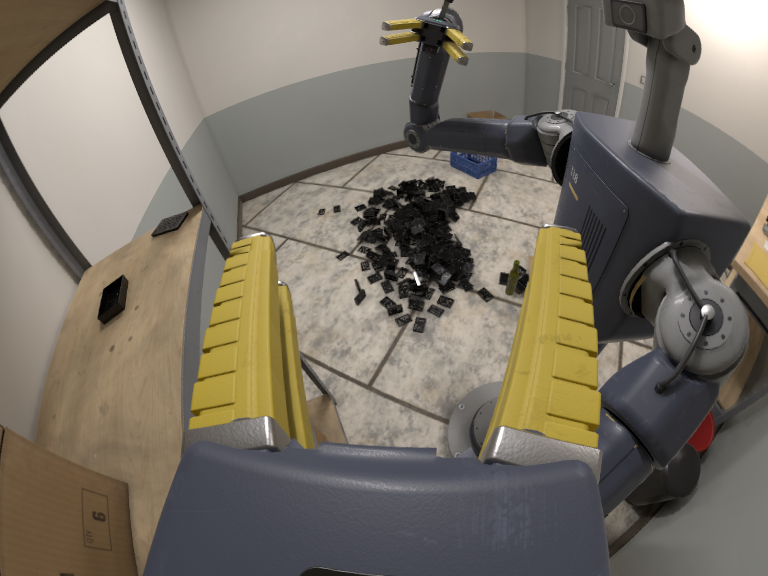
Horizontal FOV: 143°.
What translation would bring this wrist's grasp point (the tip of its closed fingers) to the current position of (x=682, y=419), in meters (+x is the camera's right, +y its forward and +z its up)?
(0.246, 0.009, -0.124)

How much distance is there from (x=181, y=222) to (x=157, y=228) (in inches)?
3.27

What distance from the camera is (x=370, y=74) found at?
8.859ft

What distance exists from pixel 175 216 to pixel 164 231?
56 millimetres

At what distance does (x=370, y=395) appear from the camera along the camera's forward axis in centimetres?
154.1

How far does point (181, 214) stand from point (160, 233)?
0.223 ft

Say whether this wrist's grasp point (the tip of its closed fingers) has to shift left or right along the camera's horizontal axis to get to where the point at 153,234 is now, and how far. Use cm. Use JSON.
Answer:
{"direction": "left", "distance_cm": 54.8}

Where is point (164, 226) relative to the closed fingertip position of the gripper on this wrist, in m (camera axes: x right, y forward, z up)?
(-0.525, 0.436, 0.132)

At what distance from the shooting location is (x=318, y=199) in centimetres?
290.8

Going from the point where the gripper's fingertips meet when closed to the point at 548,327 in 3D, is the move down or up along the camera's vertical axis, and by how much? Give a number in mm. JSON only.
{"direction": "down", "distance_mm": 23}

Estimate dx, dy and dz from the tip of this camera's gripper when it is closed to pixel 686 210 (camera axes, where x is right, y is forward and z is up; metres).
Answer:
(0.293, 0.047, 0.066)

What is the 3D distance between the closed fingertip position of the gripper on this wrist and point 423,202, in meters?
2.383

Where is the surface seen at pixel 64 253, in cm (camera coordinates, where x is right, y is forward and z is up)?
(-84.7, 49.2, 9.1)

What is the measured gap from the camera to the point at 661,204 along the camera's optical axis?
214 mm

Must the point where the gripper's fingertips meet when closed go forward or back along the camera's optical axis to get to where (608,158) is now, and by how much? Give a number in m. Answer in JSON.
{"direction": "forward", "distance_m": 0.134}

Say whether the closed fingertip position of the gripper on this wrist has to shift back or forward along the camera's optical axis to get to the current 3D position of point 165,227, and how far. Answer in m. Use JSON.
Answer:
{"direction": "forward", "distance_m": 0.430}

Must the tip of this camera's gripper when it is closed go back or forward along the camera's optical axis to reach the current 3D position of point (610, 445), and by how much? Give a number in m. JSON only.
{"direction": "forward", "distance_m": 0.043}

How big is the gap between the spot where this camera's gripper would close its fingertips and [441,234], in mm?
2188

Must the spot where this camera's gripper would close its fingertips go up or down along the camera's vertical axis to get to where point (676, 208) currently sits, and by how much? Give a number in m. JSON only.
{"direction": "up", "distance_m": 0.067}

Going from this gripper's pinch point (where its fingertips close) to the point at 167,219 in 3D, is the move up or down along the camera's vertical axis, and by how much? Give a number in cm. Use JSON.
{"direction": "up", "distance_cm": 15.4}
